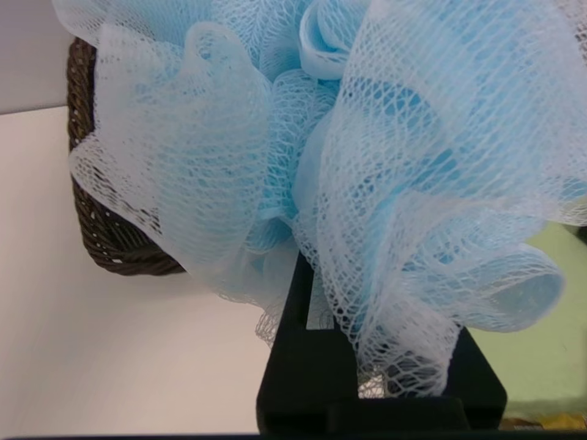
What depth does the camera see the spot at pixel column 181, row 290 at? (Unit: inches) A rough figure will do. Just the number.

15

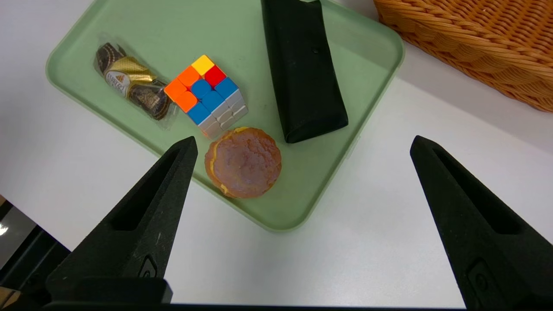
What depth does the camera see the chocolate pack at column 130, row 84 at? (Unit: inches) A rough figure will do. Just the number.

12

